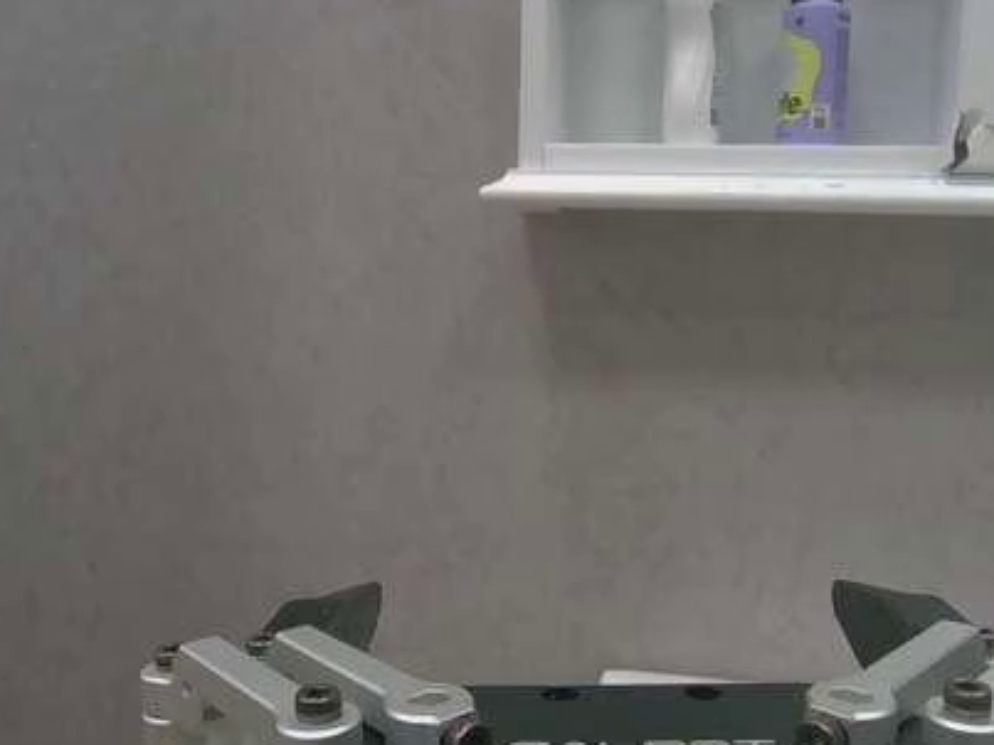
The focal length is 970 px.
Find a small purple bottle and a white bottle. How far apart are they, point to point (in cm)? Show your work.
Small purple bottle: at (815, 18), depth ≈ 61.6 cm
White bottle: at (689, 119), depth ≈ 64.9 cm
Offset in the image plane ≈ 9.5 cm
Depth offset = 64.9 - 61.6 = 3.3 cm
Distance = √(offset in the image plane² + depth offset²) = √(9.5² + 3.3²) = 10.1 cm
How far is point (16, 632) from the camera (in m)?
0.880
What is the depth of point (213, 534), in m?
0.831
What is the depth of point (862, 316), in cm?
70.7
